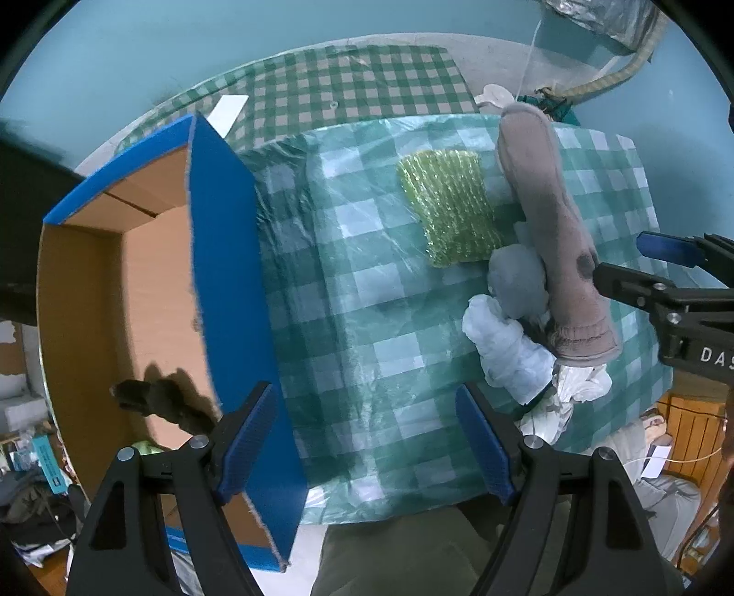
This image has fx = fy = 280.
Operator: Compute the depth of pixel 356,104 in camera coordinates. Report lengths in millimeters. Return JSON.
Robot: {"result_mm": 567}
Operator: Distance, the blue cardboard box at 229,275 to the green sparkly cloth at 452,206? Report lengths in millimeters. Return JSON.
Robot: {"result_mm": 176}
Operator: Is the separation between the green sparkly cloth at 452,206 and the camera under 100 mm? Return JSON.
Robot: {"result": false}
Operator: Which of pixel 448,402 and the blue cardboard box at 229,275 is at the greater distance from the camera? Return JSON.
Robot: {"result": "pixel 448,402"}
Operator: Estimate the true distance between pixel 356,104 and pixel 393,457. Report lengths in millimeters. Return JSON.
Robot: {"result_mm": 730}
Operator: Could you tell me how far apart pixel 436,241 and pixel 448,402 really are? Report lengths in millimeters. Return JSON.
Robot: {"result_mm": 135}
